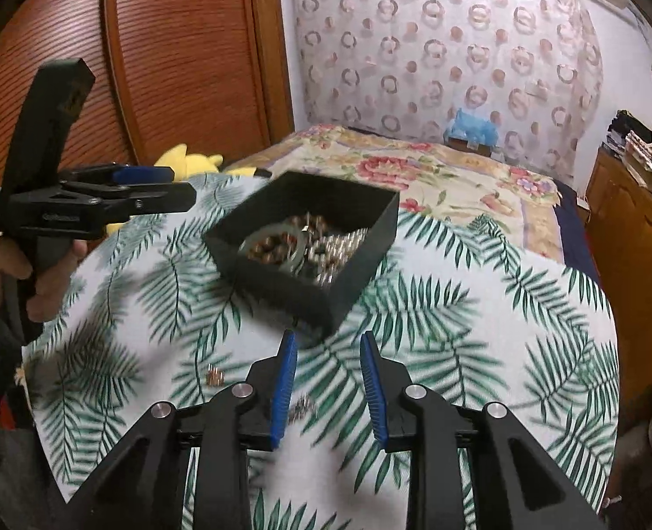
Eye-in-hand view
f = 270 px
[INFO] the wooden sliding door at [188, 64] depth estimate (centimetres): 76.9
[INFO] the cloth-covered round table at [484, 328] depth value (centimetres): 18.7
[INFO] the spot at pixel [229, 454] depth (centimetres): 5.1
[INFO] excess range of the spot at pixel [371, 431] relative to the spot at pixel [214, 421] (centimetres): 8.5
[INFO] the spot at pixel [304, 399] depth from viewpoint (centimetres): 16.6
